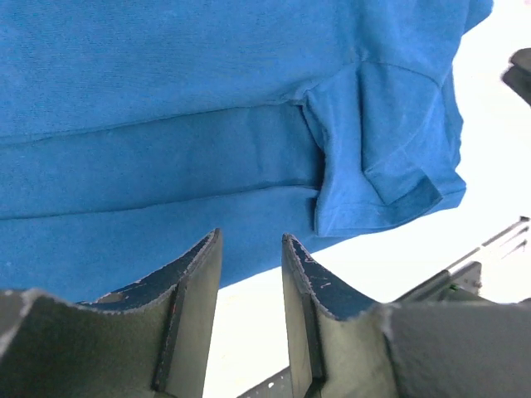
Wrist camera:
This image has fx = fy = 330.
how far is the blue cloth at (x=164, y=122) in front of gripper along the direction its pointing
(Unit: inches) 3.4
How far must I translate sideways so my jaws align with the blue cloth (inches)? left: 2.3
